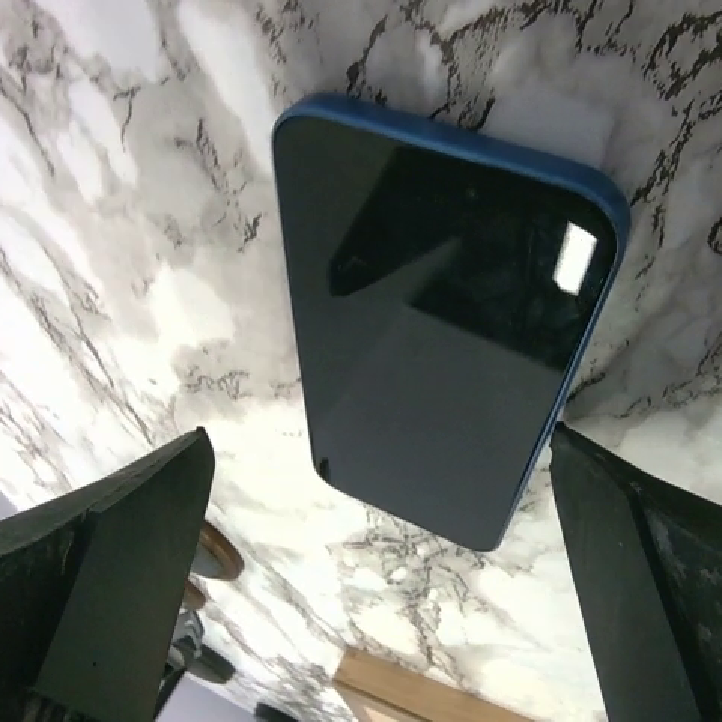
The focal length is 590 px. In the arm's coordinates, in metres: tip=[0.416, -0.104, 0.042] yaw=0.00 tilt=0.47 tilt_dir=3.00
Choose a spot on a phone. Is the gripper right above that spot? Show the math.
Phone: pixel (455, 254)
Spot straight below the gripper: (406, 400)
Offset right in the image ~ 0.011 m
Offset up in the image ~ 0.052 m
Image right, in the arm's axes = (cos(yaw), sin(yaw)) = (cos(0.00), sin(0.00)) = (1.000, 0.000)
Image up, in the arm's axes = (-sin(yaw), cos(yaw)) = (0.000, 1.000)
Move = offset right * image right + offset up * image up = 0.011 * (1.000, 0.000) + 0.052 * (0.000, 1.000) = (0.011, 0.052) m
Target = tip + move = (0.416, -0.104) + (0.011, 0.052) = (0.427, -0.052) m
Distance to move = sqrt(0.011**2 + 0.052**2) = 0.053 m
Lined up (within 0.02 m)? 0.053 >= 0.02, so no
